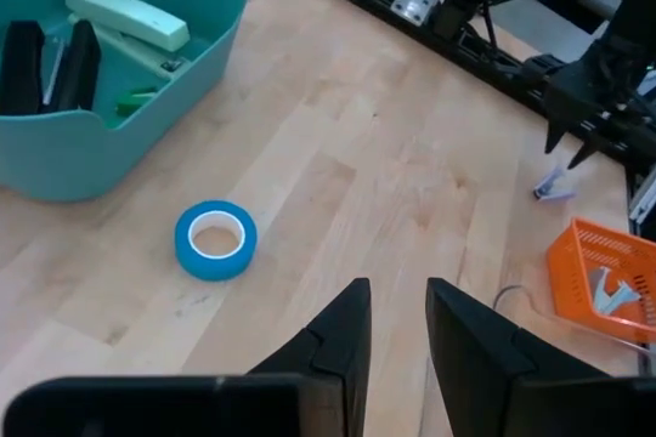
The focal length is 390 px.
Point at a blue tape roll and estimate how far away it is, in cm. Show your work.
Position in the image: (215, 213)
Edges: (175, 240), (256, 240)
Span in the image = 256 - 175 = 81 px
Physical span ≈ 6.0 cm
Depth = focal length * physical span / span in the image = 390 * 6.0 / 81 = 28.9 cm
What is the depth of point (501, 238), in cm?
45.0
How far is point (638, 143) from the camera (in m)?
0.396
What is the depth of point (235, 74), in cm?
42.9
